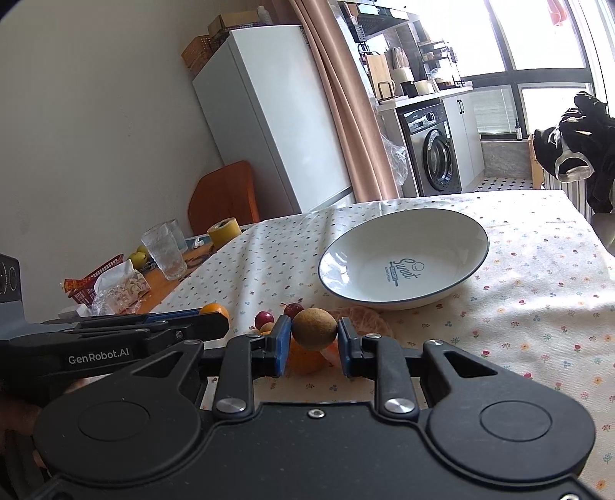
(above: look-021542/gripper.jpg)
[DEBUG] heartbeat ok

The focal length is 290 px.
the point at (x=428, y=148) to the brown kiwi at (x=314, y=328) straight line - 1.871 meters.
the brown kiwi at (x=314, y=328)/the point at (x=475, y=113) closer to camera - The brown kiwi at (x=314, y=328).
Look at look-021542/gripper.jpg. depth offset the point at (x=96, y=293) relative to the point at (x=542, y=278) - 0.282 meters.
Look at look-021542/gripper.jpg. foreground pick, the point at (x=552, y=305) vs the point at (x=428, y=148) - The point at (x=552, y=305).
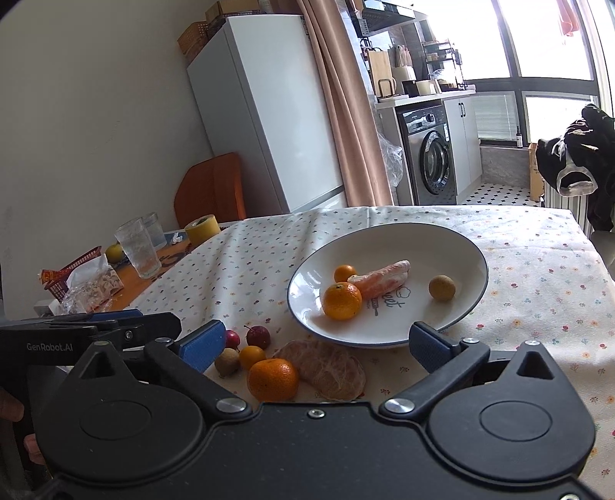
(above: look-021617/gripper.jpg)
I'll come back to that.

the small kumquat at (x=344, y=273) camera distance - 0.326 meters.
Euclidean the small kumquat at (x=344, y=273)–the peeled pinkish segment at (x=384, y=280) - 0.051 meters.
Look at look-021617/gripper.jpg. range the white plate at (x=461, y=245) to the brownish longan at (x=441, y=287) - 0.067 meters.
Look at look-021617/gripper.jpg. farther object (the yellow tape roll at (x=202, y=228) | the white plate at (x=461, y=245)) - The yellow tape roll.
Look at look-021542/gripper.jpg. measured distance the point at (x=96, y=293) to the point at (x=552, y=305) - 0.799 meters.
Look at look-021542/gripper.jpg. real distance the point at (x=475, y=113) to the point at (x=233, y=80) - 2.326 meters.
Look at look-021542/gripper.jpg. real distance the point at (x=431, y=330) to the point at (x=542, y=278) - 0.142 meters.
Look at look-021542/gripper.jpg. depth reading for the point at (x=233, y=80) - 1.011 meters.
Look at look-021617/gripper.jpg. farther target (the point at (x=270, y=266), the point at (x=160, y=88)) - The point at (x=160, y=88).
